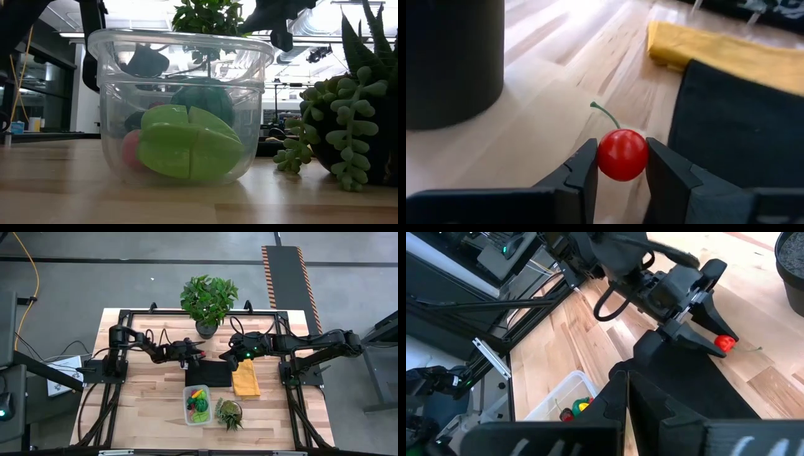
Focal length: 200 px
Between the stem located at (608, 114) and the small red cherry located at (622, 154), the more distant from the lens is the stem.
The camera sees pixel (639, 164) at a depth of 9.0 cm.
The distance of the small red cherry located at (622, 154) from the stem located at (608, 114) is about 7.2 cm.
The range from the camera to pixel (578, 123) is 14.7 cm.
